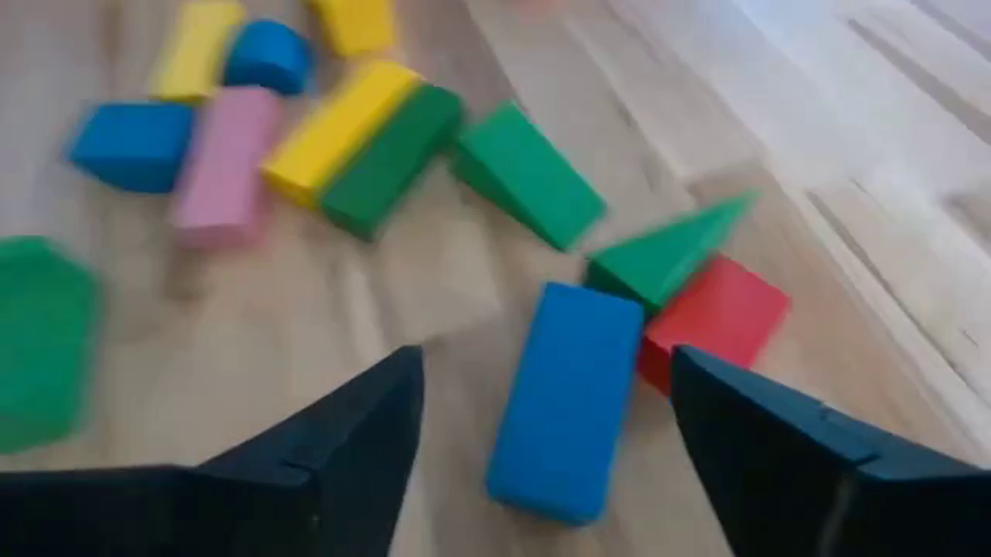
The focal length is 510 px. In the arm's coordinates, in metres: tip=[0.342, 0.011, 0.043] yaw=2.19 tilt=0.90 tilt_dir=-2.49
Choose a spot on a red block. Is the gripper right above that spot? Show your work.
Red block: at (716, 316)
Where the gripper would land: (548, 401)
Gap right in the image ≈ 0.053 m
Gap up in the image ≈ 0.030 m
Image right, in the arm's axes = (cos(yaw), sin(yaw)) = (cos(2.19), sin(2.19)) = (-0.580, 0.814)
Image up, in the arm's axes = (-sin(yaw), cos(yaw)) = (-0.814, -0.580)
Move = gap right × image right + gap up × image up = 0.053 × (-0.580, 0.814) + 0.030 × (-0.814, -0.580) = (-0.055, 0.026) m
Target = tip + move = (0.342, 0.011) + (-0.055, 0.026) = (0.287, 0.037) m
Length of the move = √((-0.055)² + 0.026²) = 0.061 m
Lined up (within 0.02 m)? 0.061 ≥ 0.02, so no
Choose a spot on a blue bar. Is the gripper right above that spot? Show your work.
Blue bar: at (565, 401)
Where the gripper would land: (548, 401)
Gap right in the image ≈ 0.005 m
Gap up in the image ≈ 0.000 m
Image right, in the arm's axes = (cos(yaw), sin(yaw)) = (cos(2.19), sin(2.19)) = (-0.580, 0.814)
Image up, in the arm's axes = (-sin(yaw), cos(yaw)) = (-0.814, -0.580)
Move = gap right × image right + gap up × image up = 0.005 × (-0.580, 0.814) + 0.000 × (-0.814, -0.580) = (-0.003, 0.004) m
Target = tip + move = (0.342, 0.011) + (-0.003, 0.004) = (0.339, 0.015) m
Length of the move = √((-0.003)² + 0.004²) = 0.005 m
Lined up (within 0.02 m)? 0.005 < 0.02, so yes
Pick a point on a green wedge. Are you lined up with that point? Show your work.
Green wedge: at (666, 251)
Where the gripper would land: (548, 401)
Gap right in the image ≈ 0.039 m
Gap up in the image ≈ 0.047 m
Image right, in the arm's axes = (cos(yaw), sin(yaw)) = (cos(2.19), sin(2.19)) = (-0.580, 0.814)
Image up, in the arm's axes = (-sin(yaw), cos(yaw)) = (-0.814, -0.580)
Move = gap right × image right + gap up × image up = 0.039 × (-0.580, 0.814) + 0.047 × (-0.814, -0.580) = (-0.061, 0.004) m
Target = tip + move = (0.342, 0.011) + (-0.061, 0.004) = (0.281, 0.015) m
Length of the move = √((-0.061)² + 0.004²) = 0.061 m
Lined up (within 0.02 m)? 0.061 ≥ 0.02, so no
